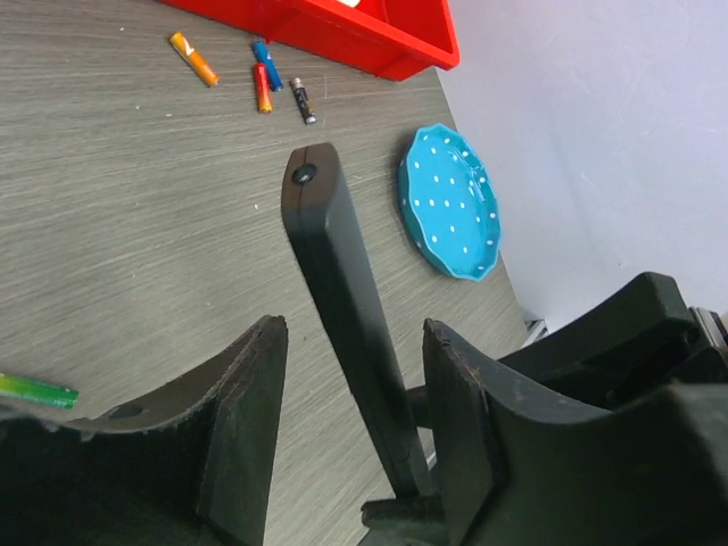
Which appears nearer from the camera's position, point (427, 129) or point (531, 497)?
point (531, 497)

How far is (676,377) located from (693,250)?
505 mm

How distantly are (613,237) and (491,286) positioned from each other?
0.560ft

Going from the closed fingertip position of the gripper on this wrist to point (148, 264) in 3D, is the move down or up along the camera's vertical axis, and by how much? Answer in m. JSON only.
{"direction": "up", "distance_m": 0.025}

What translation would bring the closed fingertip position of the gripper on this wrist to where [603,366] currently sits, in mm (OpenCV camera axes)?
(88, 14, 9)

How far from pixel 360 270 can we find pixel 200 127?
0.289 meters

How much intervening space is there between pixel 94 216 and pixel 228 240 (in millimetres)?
90

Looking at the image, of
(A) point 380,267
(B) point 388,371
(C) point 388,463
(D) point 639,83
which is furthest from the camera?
(D) point 639,83

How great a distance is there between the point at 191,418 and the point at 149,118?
0.305 meters

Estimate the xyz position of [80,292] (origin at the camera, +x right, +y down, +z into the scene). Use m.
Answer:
(-0.168, 0.010, 0.261)

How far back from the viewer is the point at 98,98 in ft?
0.953

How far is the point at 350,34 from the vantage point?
0.408m

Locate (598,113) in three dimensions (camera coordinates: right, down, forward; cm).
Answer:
(29.2, -20.2, 55.2)

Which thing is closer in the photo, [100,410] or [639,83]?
[100,410]

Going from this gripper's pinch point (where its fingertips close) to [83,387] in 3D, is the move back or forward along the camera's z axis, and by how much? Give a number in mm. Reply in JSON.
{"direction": "forward", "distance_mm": 104}

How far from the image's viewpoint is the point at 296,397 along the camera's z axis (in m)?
0.354

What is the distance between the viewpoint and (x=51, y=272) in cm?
25.3

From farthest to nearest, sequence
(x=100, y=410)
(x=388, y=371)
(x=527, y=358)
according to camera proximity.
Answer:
(x=100, y=410) → (x=527, y=358) → (x=388, y=371)

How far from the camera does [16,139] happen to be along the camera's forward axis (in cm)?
25.4

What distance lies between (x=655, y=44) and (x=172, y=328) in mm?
582

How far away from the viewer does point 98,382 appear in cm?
25.9

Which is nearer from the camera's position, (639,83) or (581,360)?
(581,360)

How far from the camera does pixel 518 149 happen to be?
62.2 cm

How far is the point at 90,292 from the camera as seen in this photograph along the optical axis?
265 millimetres

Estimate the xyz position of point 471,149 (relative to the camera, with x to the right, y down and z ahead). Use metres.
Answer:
(0.142, -0.168, 0.596)

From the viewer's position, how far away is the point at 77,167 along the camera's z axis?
0.897 feet

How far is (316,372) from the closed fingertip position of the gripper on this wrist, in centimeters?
23.6
